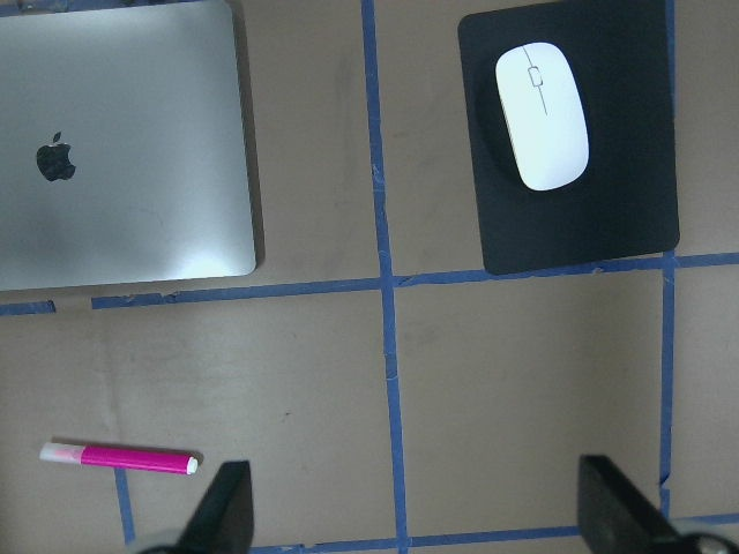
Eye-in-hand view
Q: Is the width of the mouse above 1 in? Write 1 for yes and 0 for no.
A: 1
Q: Could you tell me how long the mouse is in the real world? [inches]
A: That's around 4.4 in.
Q: Depth reading at the mouse? [inches]
A: About 16.0 in.
